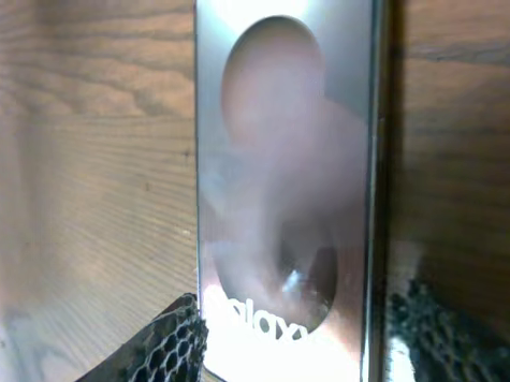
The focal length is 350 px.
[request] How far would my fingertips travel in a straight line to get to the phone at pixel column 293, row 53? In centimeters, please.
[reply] ~7.5 cm
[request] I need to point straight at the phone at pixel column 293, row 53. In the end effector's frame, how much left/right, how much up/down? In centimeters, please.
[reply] left by 0.1 cm / up by 6.6 cm
